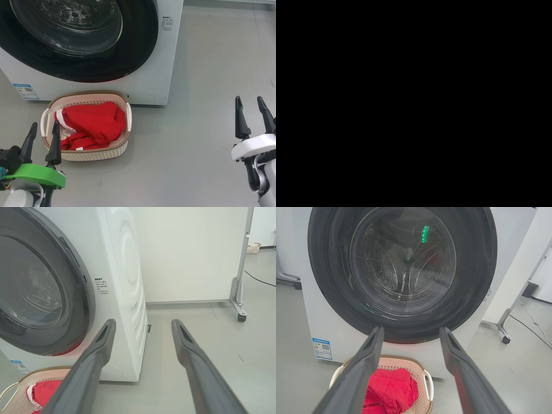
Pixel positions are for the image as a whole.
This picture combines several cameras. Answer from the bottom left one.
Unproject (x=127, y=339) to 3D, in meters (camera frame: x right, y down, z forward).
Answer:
(-0.034, 0.096, 0.463)

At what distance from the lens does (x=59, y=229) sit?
33.8cm

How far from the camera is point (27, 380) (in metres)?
0.517

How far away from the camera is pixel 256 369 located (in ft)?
1.824

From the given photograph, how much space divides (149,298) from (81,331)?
2.319ft

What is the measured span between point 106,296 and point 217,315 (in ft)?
2.731

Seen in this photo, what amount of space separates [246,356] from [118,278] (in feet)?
2.162

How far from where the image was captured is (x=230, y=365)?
595mm

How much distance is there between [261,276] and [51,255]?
5.839 feet

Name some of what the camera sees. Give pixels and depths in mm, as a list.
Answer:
- white panel wall (190, 252): 874 mm
- door (79, 293): 359 mm

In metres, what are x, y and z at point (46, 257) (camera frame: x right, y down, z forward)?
(-0.214, -0.124, 0.339)

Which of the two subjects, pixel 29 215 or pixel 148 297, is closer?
pixel 29 215

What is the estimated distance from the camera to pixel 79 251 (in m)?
0.354

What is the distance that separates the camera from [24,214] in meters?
0.286

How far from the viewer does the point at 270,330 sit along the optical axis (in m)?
0.743

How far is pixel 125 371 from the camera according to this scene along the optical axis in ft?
1.769

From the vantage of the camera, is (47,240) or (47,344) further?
(47,344)

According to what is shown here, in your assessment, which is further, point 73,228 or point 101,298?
point 101,298
